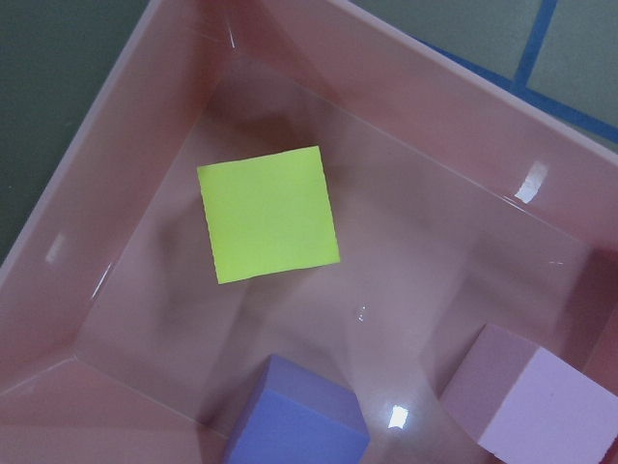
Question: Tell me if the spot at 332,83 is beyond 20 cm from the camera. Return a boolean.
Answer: True

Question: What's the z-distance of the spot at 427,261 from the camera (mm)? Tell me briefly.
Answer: The depth of the spot at 427,261 is 292 mm.

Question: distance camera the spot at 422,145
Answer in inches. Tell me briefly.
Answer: The depth of the spot at 422,145 is 11 in.

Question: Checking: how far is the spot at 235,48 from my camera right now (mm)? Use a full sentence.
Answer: The spot at 235,48 lies at roughly 281 mm from the camera.

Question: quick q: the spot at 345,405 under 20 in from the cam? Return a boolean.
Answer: True

